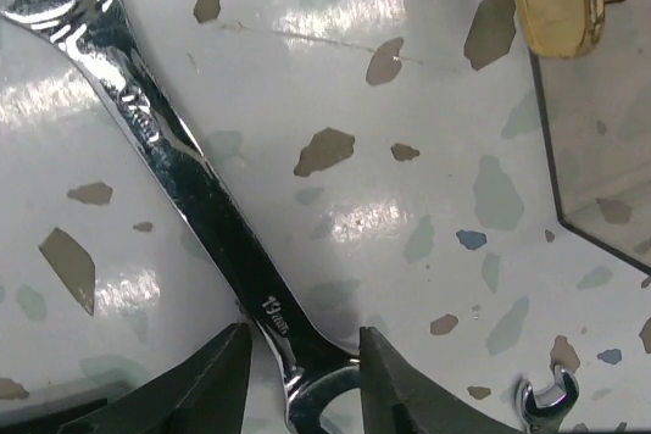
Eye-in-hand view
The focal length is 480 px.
Operator: How far does the hand need to go straight ahead to be even with the spanner seen at [66, 1] in mm?
Robot: approximately 38 millimeters
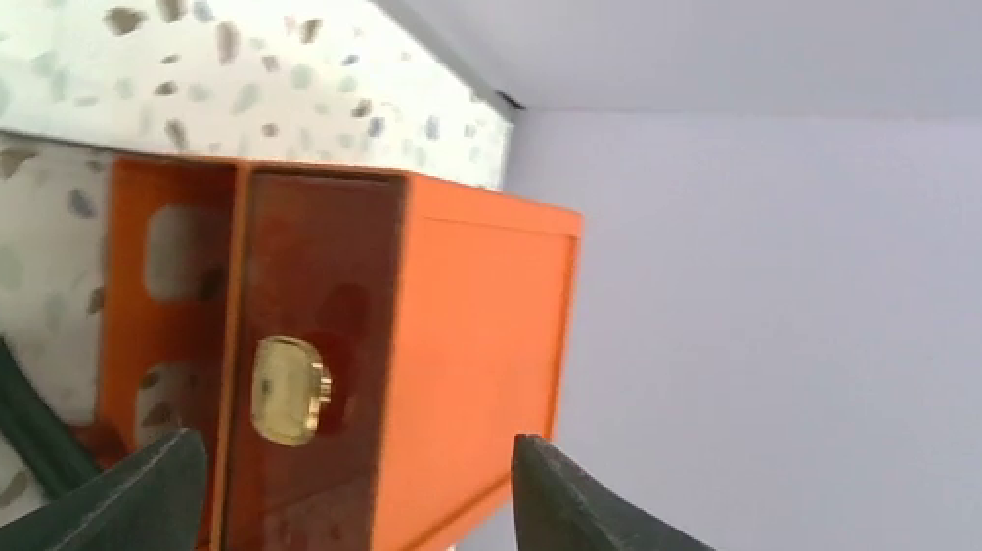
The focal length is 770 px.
Operator: How far does the hand need to go straight ahead to be even with the orange box seen at [360, 323] in mm?
Robot: approximately 100 millimeters
